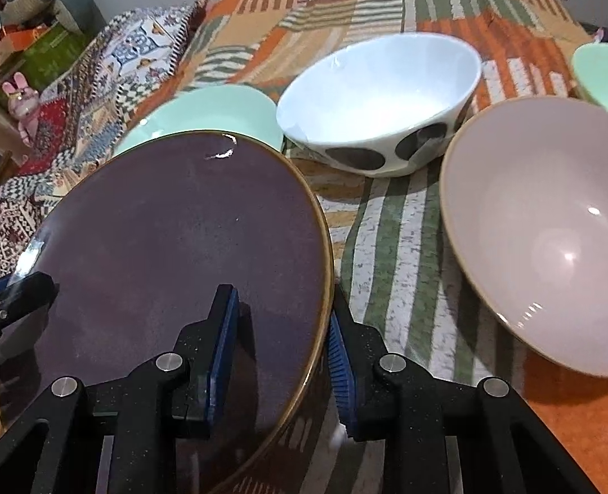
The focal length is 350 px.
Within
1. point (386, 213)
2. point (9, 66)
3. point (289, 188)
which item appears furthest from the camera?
point (9, 66)

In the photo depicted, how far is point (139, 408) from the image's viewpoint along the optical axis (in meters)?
0.062

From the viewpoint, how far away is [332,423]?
0.509ft

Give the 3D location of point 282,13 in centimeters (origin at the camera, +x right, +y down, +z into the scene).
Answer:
(-3.0, -40.1, 50.2)

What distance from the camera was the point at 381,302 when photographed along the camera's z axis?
173mm

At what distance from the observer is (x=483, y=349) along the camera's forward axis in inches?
5.77

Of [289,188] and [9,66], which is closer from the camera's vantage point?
[289,188]

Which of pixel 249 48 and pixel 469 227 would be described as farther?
pixel 249 48

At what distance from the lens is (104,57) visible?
56.6 centimetres

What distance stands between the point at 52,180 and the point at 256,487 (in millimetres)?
605

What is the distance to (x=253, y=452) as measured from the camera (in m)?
0.089

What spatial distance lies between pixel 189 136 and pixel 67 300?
0.113m

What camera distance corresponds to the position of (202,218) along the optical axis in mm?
155

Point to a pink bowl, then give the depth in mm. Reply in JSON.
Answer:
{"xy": [573, 246], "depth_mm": 155}

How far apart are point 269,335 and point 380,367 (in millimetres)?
47

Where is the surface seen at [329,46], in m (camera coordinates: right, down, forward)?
(0.036, -0.249, 0.384)

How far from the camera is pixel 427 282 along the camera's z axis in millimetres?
169

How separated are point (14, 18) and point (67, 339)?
1712 mm
